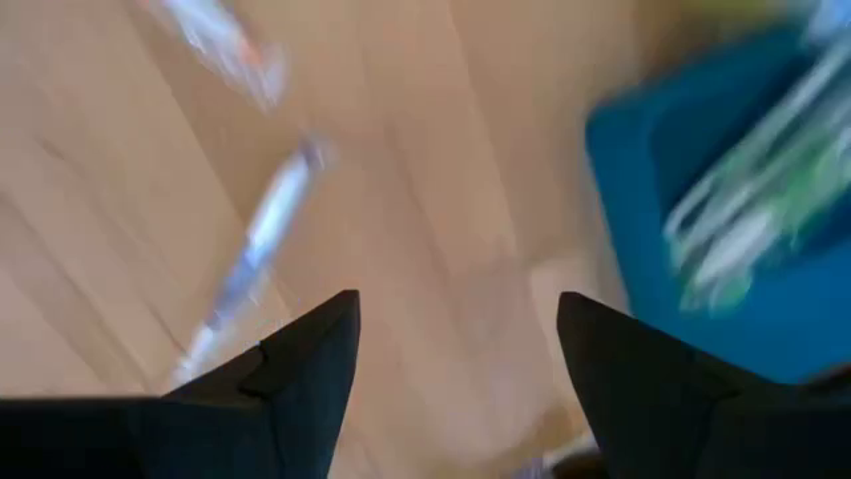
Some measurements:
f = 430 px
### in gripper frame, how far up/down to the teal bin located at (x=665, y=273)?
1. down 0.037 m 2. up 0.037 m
1.

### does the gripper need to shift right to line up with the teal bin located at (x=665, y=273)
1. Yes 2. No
1.

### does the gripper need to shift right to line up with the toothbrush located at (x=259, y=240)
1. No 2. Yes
1.

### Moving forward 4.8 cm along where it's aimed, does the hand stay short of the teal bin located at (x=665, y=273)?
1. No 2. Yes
2.

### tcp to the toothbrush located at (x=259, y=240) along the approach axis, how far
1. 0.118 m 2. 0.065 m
1.

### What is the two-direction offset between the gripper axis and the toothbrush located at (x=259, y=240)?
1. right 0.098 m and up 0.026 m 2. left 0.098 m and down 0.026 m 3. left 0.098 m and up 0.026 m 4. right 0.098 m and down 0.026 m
2.

